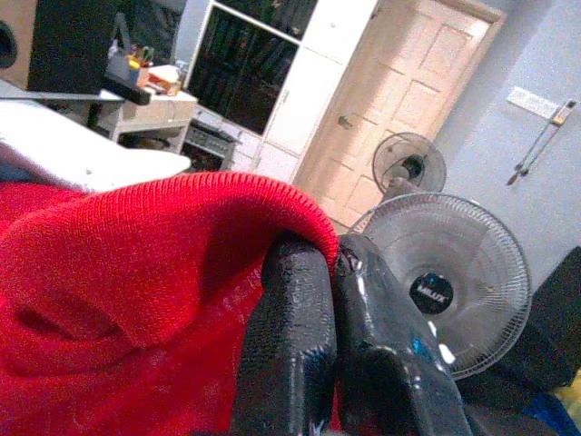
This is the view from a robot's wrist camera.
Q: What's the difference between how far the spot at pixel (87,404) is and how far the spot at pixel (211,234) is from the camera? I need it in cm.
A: 2 cm.
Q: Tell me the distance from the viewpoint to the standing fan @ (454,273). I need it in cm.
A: 75 cm.
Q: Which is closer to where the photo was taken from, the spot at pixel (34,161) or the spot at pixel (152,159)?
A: The spot at pixel (34,161).
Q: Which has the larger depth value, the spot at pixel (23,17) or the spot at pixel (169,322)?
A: The spot at pixel (23,17).
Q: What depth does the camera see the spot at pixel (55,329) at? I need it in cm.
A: 10 cm.
